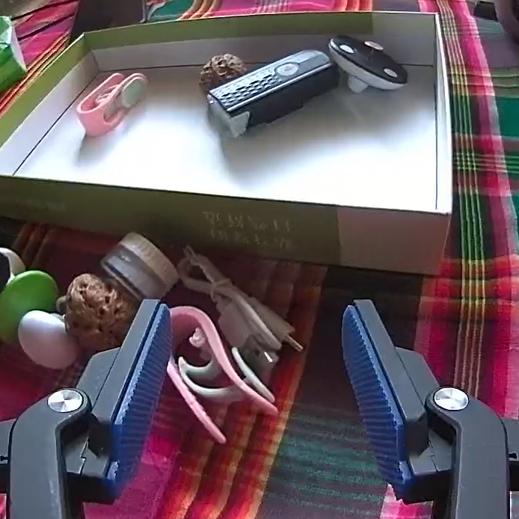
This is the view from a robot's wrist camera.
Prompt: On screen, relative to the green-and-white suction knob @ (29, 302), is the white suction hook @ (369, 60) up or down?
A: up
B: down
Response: A

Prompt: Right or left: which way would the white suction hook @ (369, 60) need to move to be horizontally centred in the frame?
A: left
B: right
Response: A

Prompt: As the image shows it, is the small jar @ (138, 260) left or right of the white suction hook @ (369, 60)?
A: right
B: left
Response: B

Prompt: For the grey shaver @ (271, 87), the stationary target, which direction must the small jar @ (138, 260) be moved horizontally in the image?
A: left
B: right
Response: B

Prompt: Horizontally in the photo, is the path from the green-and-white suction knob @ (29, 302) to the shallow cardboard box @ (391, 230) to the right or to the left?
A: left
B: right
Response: B

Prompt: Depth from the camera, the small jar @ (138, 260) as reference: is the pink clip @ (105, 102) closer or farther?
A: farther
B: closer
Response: A

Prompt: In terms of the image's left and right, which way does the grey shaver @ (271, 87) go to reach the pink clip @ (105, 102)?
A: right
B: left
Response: B

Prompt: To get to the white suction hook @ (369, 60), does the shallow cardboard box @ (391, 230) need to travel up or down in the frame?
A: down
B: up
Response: B

